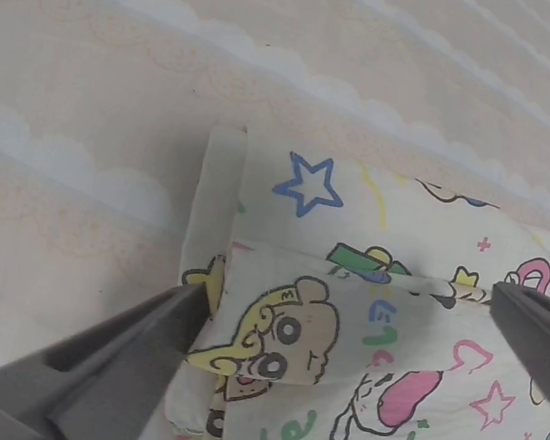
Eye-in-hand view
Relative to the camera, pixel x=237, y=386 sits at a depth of 10.8 cm.
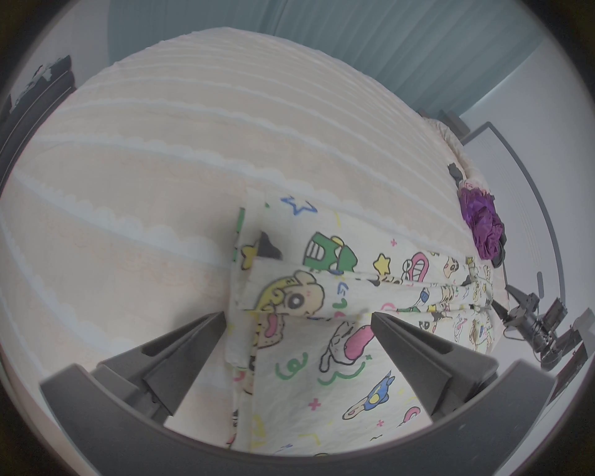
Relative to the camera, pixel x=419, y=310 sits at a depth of 12.7 cm.
